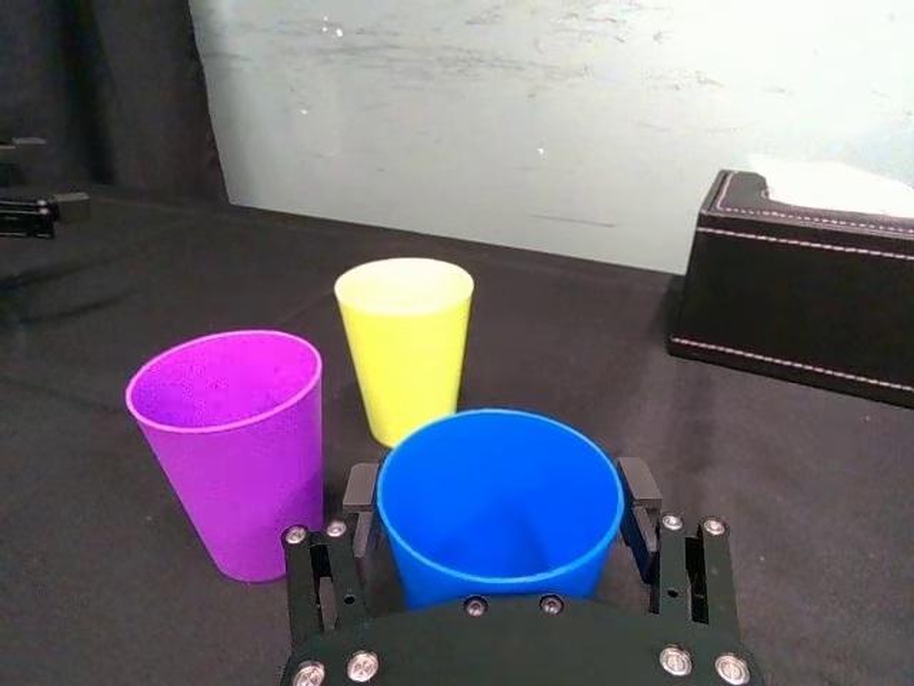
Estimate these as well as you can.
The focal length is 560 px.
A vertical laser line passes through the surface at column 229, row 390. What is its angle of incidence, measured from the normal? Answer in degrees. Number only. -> 86
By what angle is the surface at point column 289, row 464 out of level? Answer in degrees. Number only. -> 83
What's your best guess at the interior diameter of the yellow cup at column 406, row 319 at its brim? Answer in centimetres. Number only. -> 6
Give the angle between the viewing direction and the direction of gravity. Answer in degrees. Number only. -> 61
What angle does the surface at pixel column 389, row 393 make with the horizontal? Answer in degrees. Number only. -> 81
